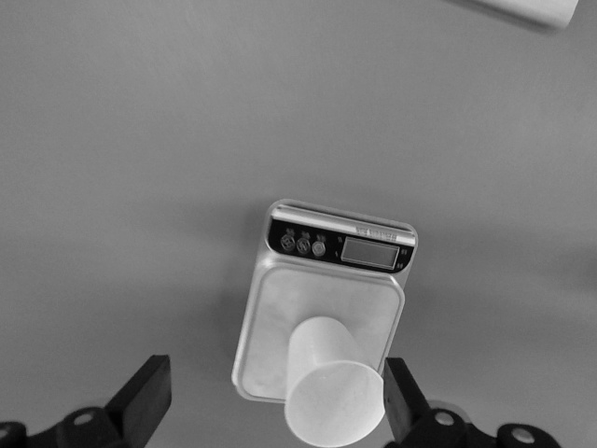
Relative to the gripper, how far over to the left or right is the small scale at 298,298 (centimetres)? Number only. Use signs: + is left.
-0.8

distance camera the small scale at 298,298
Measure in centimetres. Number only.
33.3

